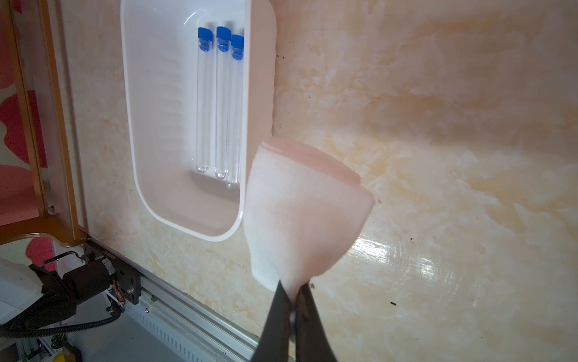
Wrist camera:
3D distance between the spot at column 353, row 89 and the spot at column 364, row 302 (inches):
8.0
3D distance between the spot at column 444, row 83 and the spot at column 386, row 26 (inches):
2.5
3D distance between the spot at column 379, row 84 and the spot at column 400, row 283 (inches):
6.9
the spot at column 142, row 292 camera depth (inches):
16.3
